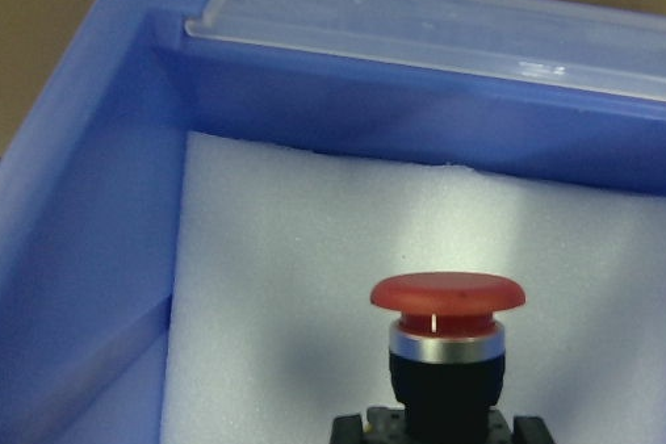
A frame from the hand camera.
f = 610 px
Could you figure out which of the red button and the blue bin is farther away? Format: JSON

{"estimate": "red button"}

Before I go further, how long is the red button? In centimetres, please. A rough figure will do. Format: JSON

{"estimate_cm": 4}

